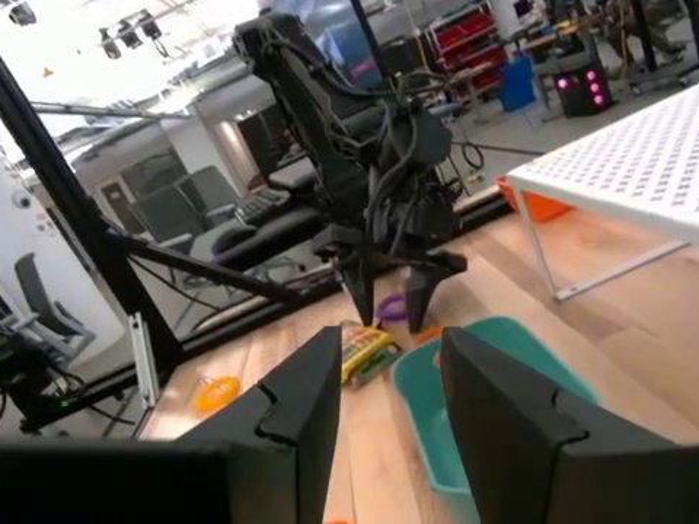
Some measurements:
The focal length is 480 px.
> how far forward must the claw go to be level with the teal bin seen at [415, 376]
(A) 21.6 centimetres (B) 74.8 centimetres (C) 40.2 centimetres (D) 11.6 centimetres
(A)
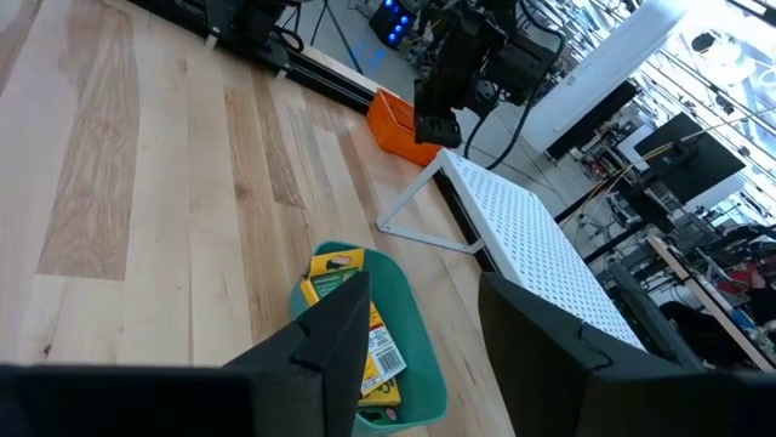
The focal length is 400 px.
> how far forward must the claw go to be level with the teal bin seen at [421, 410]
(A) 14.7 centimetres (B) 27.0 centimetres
(A)
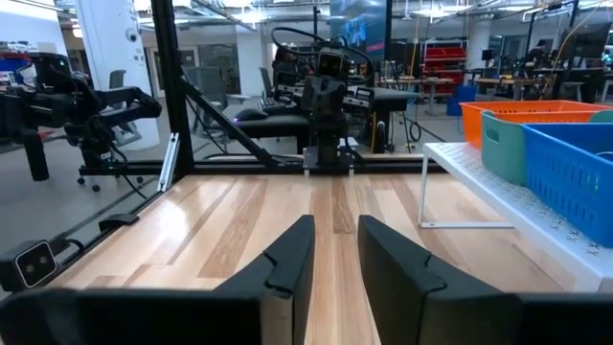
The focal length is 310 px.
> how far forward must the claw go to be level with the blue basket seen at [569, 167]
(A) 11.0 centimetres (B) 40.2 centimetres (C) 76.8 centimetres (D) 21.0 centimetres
(A)
